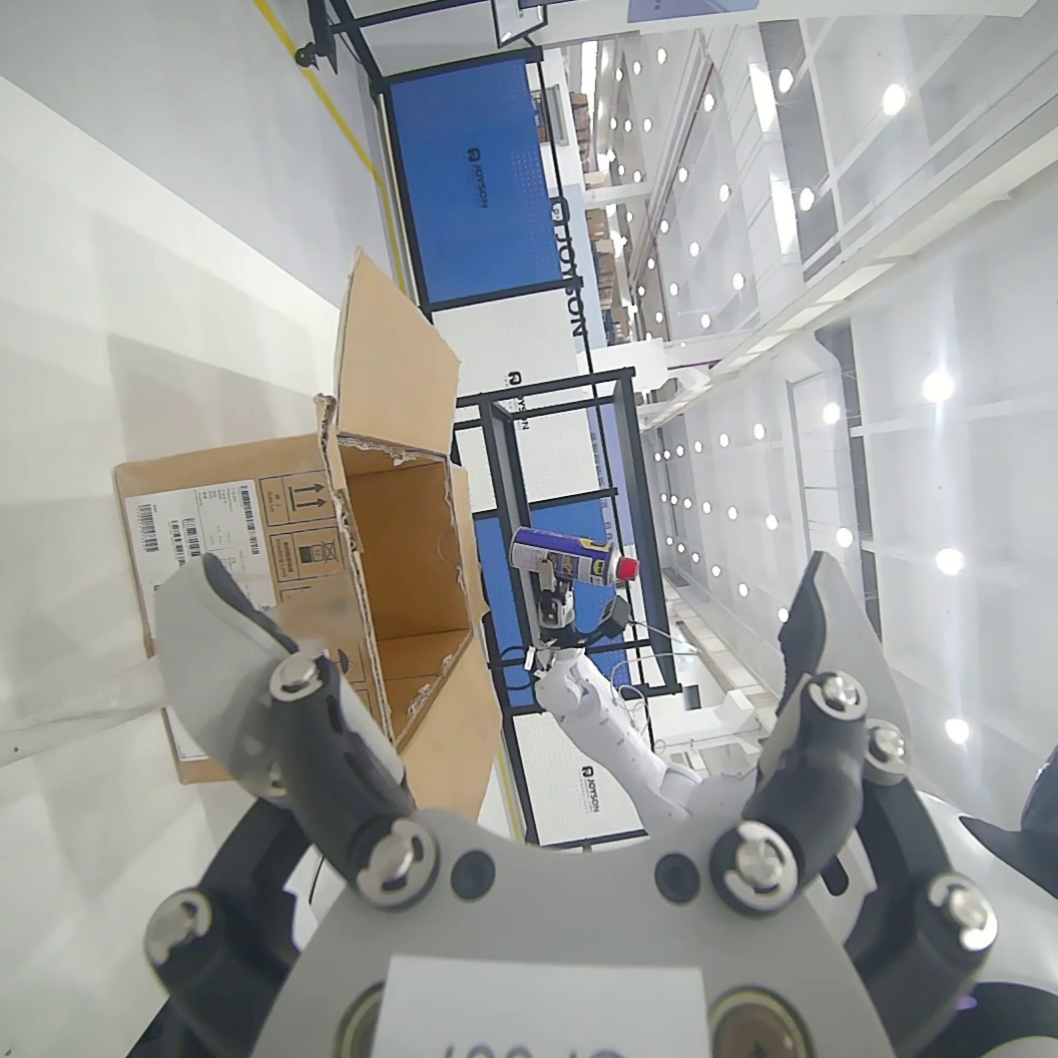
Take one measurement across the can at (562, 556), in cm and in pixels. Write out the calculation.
True span ≈ 19.1 cm
Endpoints: (511, 546), (636, 571)
Span in pixels = √((636 − 511)² + (571 − 546)²) = 127 px
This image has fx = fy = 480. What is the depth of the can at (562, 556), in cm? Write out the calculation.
Distance from the camera = focal length × true span / span in pixels = 480 × 19.1 / 127 = 72.2 cm
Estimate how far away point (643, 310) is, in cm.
611.9
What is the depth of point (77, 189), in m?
0.294
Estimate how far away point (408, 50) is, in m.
2.790
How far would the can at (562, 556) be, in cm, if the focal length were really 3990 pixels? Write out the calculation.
Distance from the camera = focal length × true span / span in pixels = 3990 × 19.1 / 127 = 600.1 cm
